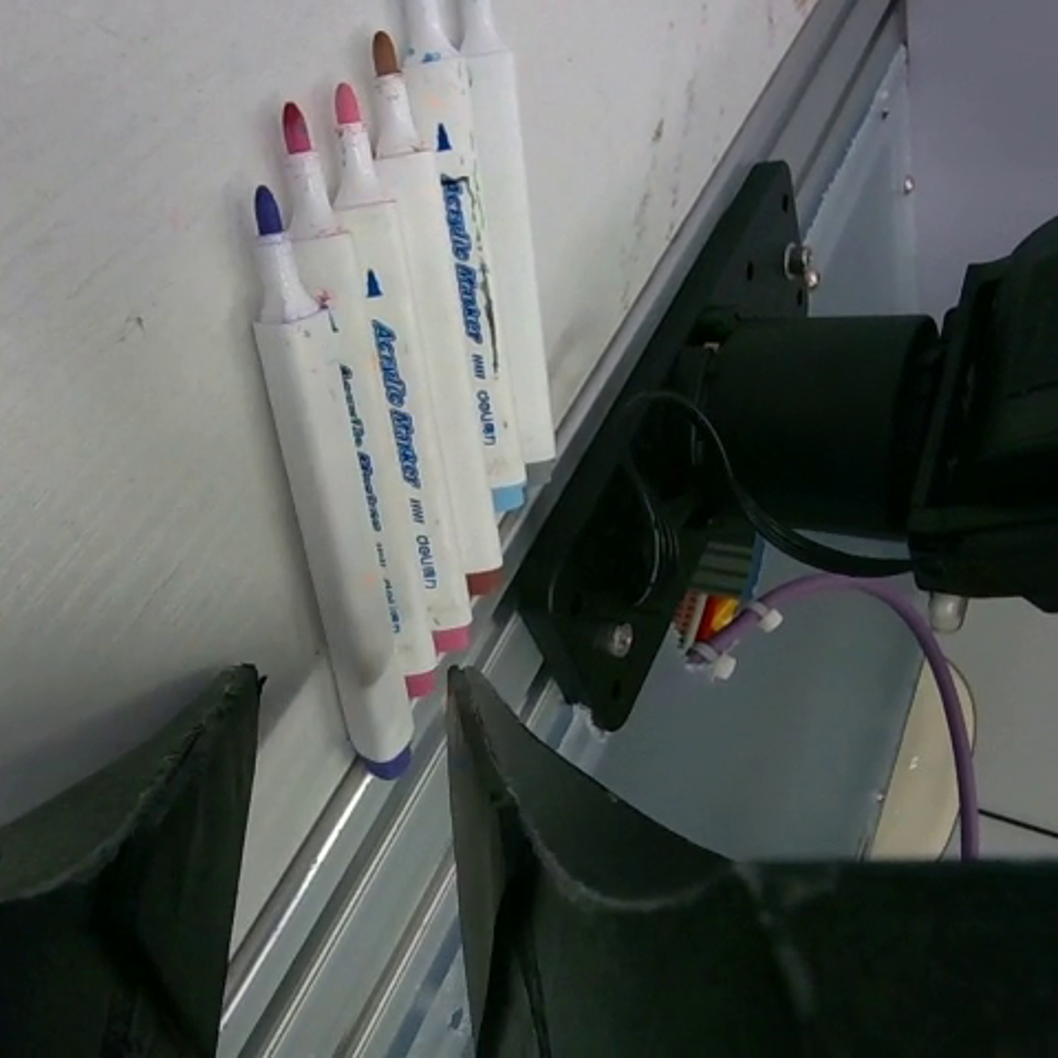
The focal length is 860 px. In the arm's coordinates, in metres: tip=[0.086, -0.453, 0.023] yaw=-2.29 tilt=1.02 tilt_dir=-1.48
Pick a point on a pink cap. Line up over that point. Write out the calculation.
Pink cap: pixel (452, 640)
Where the gripper would land: (288, 653)
Error right in the picture ≈ 0.039 m
Error up in the picture ≈ -0.004 m
Picture right, in the arm's axes = (cos(yaw), sin(yaw)) = (cos(-2.29), sin(-2.29)) = (-0.659, -0.752)
Picture up, in the arm's axes = (-sin(yaw), cos(yaw)) = (0.752, -0.659)
Move = error right × picture right + error up × picture up = 0.039 × (-0.659, -0.752) + (-0.004) × (0.752, -0.659) = (-0.029, -0.027) m
New position = tip + move = (0.086, -0.453) + (-0.029, -0.027) = (0.057, -0.480) m
Length of the move = √((-0.029)² + (-0.027)²) = 0.040 m
Lined up already (within 0.02 m)? 0.040 ≥ 0.02, so no
